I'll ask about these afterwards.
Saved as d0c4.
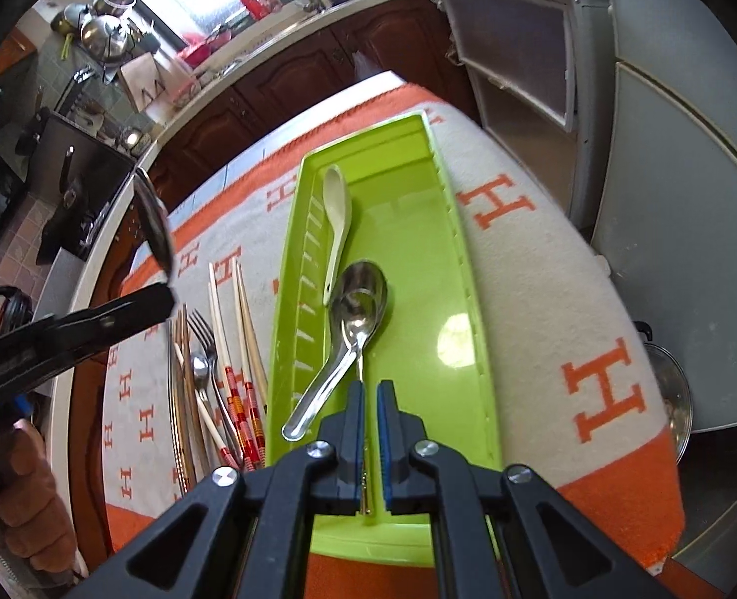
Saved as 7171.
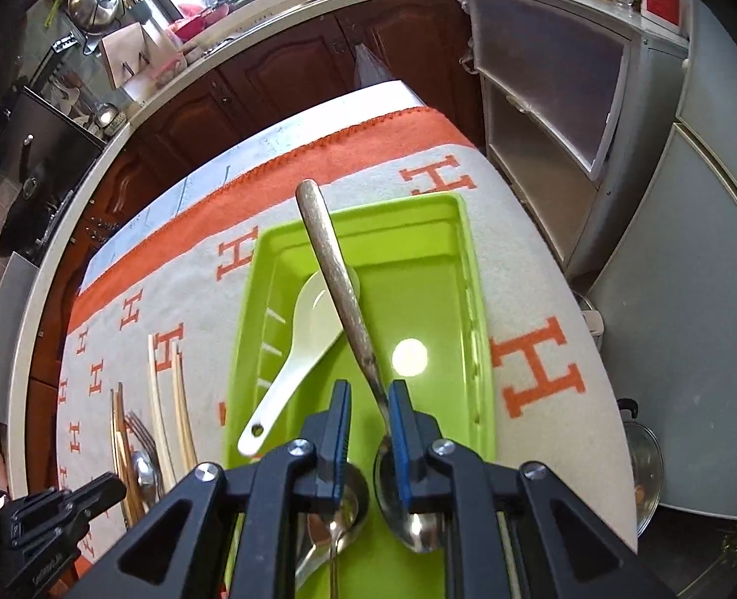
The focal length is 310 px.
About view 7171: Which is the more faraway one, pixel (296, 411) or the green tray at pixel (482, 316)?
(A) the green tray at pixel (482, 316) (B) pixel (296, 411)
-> B
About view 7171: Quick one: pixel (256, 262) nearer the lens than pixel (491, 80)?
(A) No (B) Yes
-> B
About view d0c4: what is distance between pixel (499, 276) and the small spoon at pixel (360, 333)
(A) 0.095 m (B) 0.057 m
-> A
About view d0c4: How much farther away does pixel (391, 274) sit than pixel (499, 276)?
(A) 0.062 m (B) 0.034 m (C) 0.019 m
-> B
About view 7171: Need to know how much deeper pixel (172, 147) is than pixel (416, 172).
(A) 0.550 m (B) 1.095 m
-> A
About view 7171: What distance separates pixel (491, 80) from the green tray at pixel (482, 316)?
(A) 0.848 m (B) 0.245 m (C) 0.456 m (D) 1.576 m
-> A
